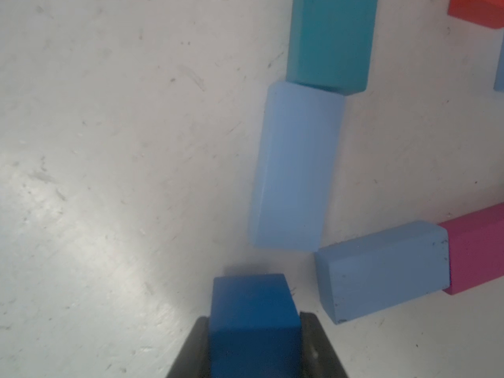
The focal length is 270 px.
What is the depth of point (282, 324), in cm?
7.9
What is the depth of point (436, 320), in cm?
13.9
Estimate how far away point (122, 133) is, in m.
0.095
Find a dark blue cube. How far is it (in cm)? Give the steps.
Location: (256, 339)
Edge pixels: (209, 337), (301, 337)
Size in the image = 301 - 209 = 92 px
Actual size: about 2.7 cm
Depth = focal length * actual size / size in the image = 270 * 2.7 / 92 = 7.9 cm
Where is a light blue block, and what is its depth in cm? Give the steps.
Location: (380, 269)
Edge pixels: (318, 289), (448, 251)
Size in the image = sqrt((448 - 318)^2 + (289 - 251)^2) = 135 px
Actual size: about 5.6 cm
Depth = focal length * actual size / size in the image = 270 * 5.6 / 135 = 11.2 cm
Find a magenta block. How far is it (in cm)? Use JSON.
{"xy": [499, 236], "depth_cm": 11.6}
